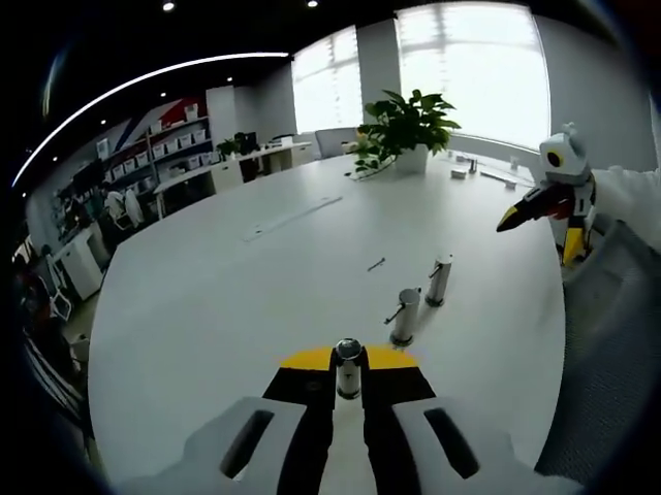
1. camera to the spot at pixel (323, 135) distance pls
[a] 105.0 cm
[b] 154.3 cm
[b]
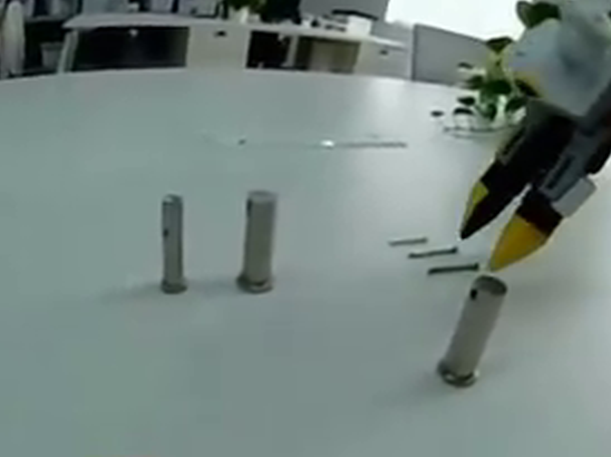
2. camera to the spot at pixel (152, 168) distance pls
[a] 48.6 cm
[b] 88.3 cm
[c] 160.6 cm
[a]
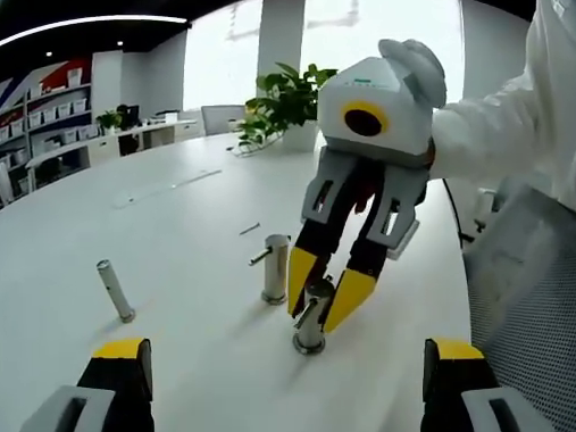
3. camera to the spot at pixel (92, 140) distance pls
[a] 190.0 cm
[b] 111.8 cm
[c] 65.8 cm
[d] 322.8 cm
[a]
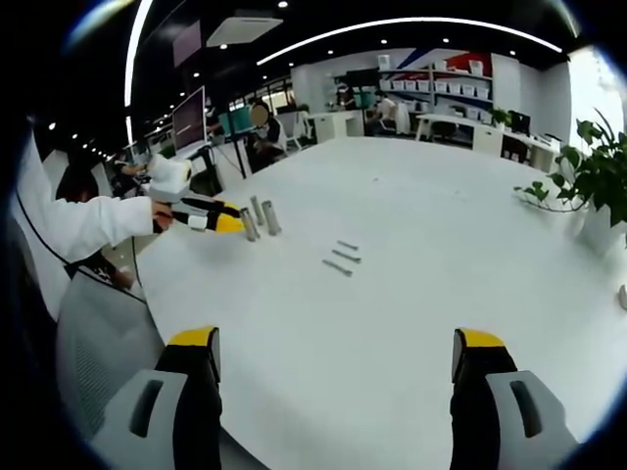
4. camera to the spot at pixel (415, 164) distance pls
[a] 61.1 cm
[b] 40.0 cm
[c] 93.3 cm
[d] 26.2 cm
[a]
